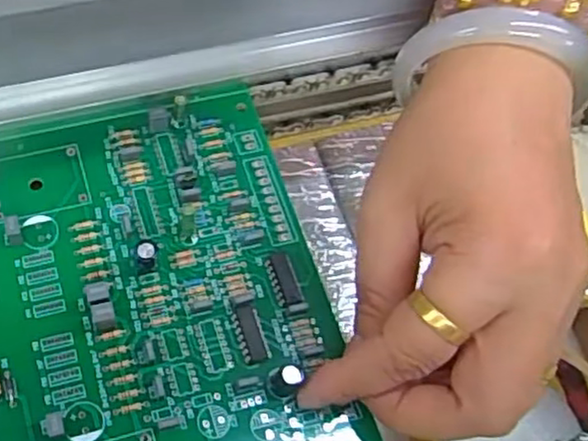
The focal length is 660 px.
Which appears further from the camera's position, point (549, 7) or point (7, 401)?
point (549, 7)

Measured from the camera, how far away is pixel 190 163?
247 mm

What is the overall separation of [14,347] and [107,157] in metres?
0.08

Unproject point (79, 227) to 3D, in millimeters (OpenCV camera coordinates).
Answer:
(-76, 2, 226)

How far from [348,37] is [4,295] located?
0.17 m

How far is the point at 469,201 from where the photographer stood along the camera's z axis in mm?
190

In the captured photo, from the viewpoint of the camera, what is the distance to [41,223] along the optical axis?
22.3 cm

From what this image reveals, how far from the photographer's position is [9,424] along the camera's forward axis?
0.622 feet

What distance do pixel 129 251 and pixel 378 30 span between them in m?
0.14

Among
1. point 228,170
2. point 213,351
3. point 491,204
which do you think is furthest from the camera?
point 228,170

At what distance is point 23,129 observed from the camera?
241mm

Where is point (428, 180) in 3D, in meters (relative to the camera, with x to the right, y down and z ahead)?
(0.037, -0.010, 0.200)

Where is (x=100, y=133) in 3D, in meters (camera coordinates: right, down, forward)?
(-0.074, -0.033, 0.246)

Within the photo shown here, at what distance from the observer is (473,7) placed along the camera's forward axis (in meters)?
0.23

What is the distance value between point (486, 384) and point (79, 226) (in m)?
0.14

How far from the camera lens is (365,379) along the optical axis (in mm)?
195

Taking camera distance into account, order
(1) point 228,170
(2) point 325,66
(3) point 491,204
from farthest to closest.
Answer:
(2) point 325,66, (1) point 228,170, (3) point 491,204

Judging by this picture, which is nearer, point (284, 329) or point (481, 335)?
point (481, 335)

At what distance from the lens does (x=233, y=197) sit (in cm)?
24.3

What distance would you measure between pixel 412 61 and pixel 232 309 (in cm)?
10.7

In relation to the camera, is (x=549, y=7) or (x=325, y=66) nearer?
(x=549, y=7)

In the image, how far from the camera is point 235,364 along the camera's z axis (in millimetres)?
215

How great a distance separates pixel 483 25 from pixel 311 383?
0.429ft
